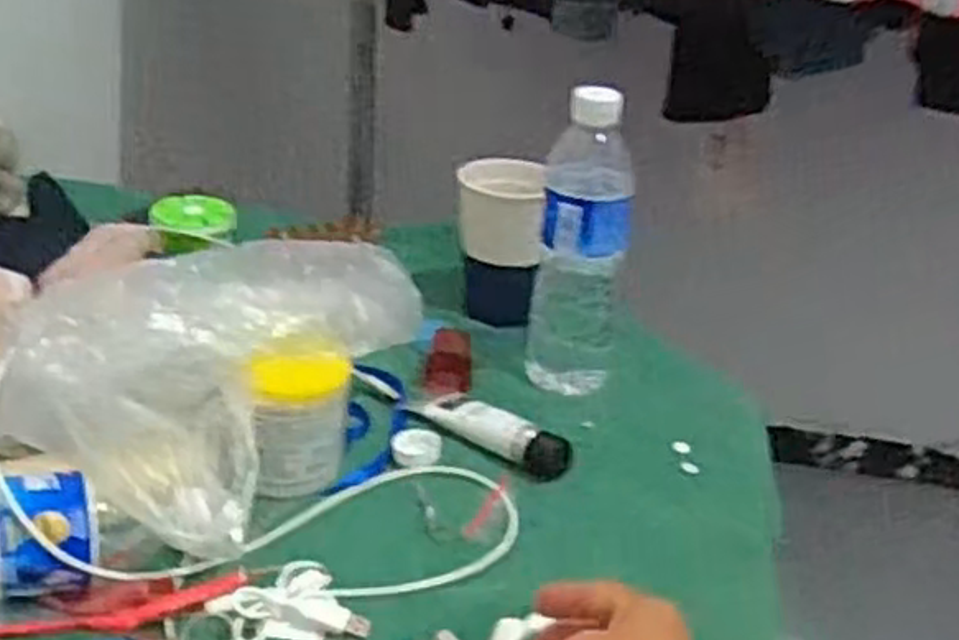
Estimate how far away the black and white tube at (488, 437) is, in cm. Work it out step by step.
Edge pixels: (416, 401), (563, 474)
Actual size ≈ 11.0 cm
Size in pixels = sqrt((563 - 416)^2 + (474 - 401)^2) = 164 px
Focal length ≈ 1100 px
Depth = focal length * actual size / size in pixels = 1100 * 11.0 / 164 = 73.8 cm
